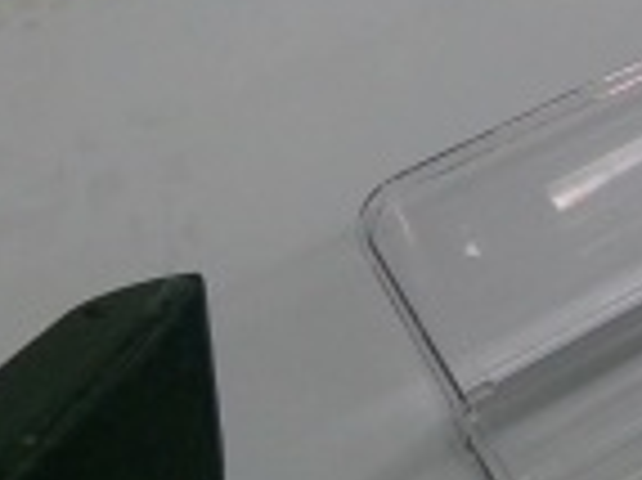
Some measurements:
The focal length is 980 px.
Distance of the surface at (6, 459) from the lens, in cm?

approximately 6.9 cm

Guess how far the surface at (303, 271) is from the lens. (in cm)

approximately 26.0 cm

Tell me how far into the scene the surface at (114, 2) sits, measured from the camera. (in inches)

approximately 13.6 in

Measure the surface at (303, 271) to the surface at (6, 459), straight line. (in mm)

approximately 192 mm

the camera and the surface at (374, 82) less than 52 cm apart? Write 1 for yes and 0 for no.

1

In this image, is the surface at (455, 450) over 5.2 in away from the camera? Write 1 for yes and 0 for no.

1

